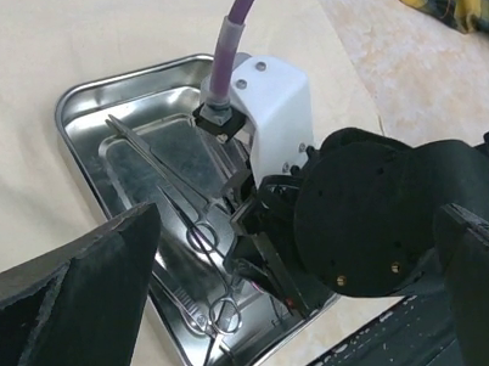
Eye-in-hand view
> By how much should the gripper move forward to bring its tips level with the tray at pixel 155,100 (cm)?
22.3
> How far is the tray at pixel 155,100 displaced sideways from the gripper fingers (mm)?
left 126
